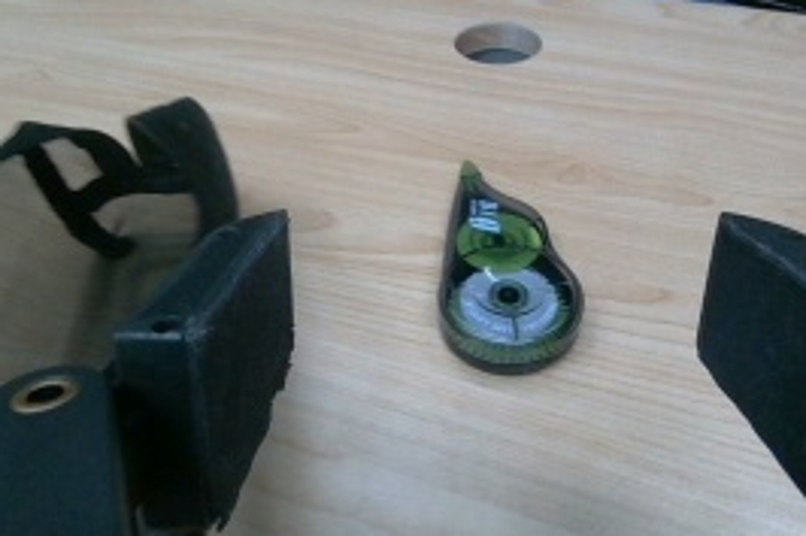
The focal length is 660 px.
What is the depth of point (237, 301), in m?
0.08
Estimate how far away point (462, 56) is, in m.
0.37
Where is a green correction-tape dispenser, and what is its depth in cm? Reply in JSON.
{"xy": [510, 298], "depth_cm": 22.2}
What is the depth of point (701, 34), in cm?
37.6
